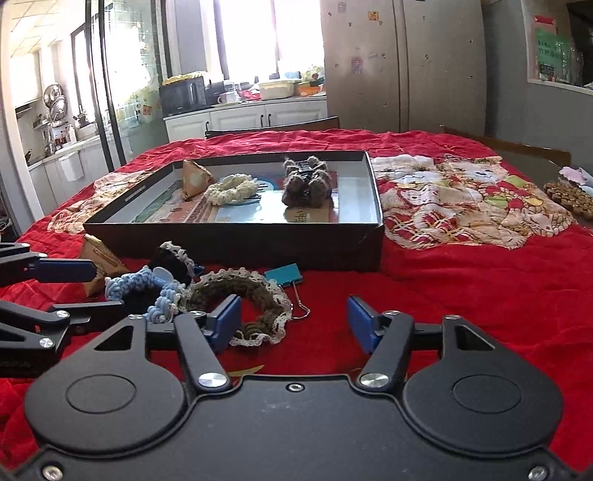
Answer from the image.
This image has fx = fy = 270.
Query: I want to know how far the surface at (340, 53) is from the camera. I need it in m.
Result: 1.2
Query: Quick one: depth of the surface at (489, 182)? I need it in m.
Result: 0.3
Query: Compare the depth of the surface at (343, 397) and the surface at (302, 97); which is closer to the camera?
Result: surface at (343, 397)
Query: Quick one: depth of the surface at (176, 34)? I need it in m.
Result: 1.9
